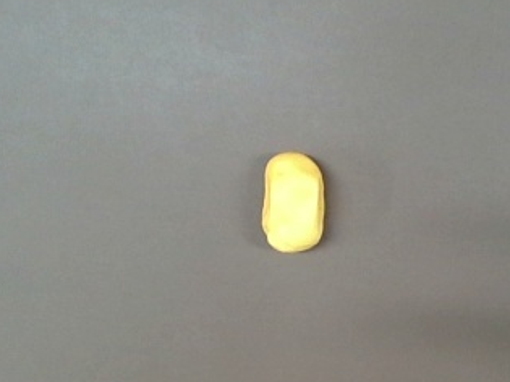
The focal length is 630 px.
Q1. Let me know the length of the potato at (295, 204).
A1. That's around 9.2 cm.

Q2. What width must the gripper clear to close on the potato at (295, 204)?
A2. Probably around 5.8 cm.

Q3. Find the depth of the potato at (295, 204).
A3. I'd estimate 56.8 cm.

